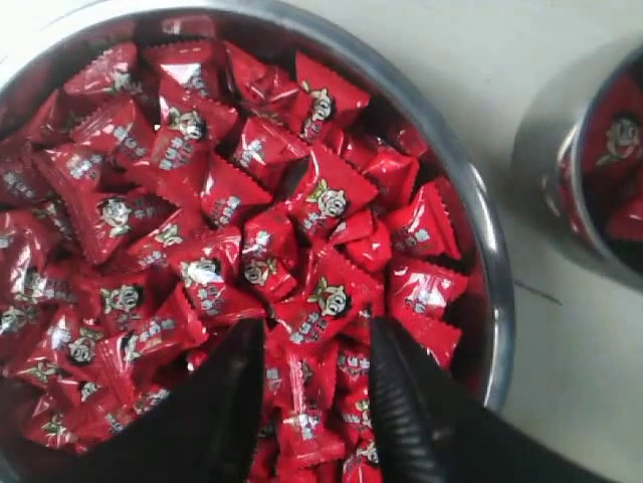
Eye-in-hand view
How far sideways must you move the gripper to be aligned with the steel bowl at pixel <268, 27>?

1.6 cm to the left

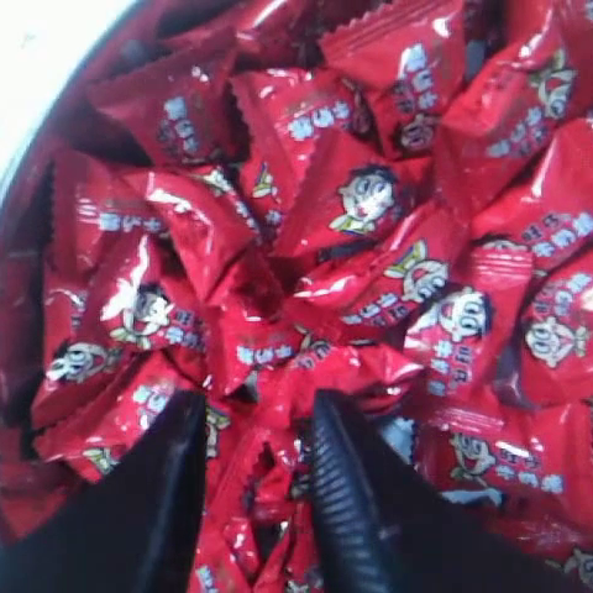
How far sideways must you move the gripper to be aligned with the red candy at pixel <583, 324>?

7.2 cm to the right

